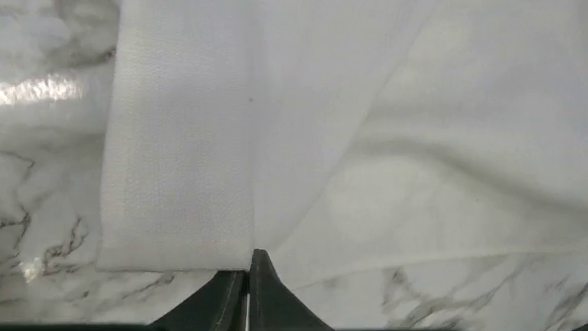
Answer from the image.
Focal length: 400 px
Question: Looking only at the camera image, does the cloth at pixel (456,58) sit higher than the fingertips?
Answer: yes

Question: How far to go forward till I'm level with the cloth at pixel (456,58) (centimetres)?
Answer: 18.1

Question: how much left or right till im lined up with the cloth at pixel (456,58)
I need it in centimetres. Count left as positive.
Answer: -14.2

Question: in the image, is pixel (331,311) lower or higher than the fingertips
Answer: lower

